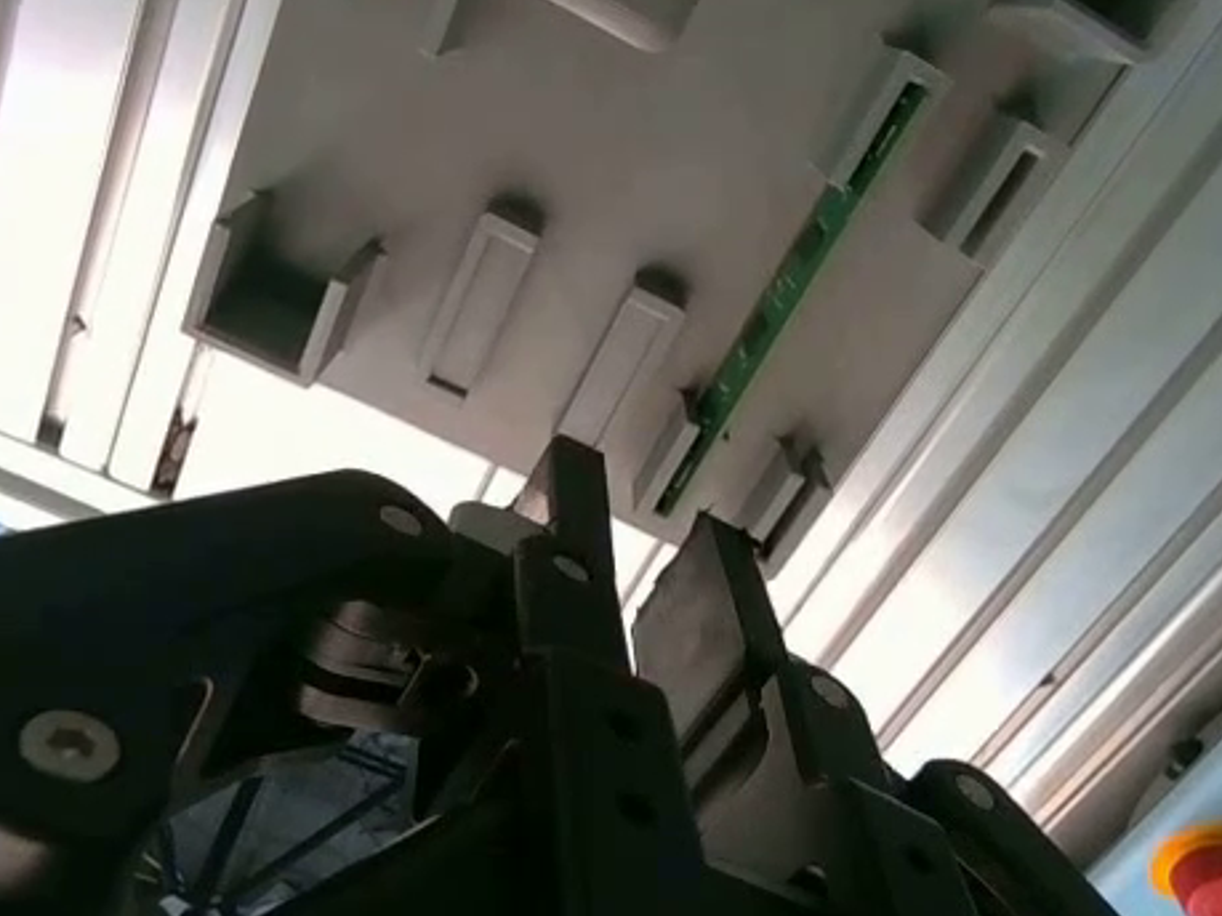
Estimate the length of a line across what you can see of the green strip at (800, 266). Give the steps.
Physical size ~ 13.3 cm
Opposite edges: (657, 500), (913, 83)
Apparent size = sqrt((913 - 657)**2 + (500 - 83)**2) = 489 px
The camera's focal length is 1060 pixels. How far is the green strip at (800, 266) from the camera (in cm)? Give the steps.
Depth = focal length * physical size / apparent size = 1060 * 13.3 / 489 = 28.8 cm
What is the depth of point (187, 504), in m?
0.101
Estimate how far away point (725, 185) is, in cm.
29.8
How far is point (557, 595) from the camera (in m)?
0.115
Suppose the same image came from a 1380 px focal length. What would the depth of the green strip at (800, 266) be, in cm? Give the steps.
Depth = focal length * physical size / apparent size = 1380 * 13.3 / 489 = 37.5 cm
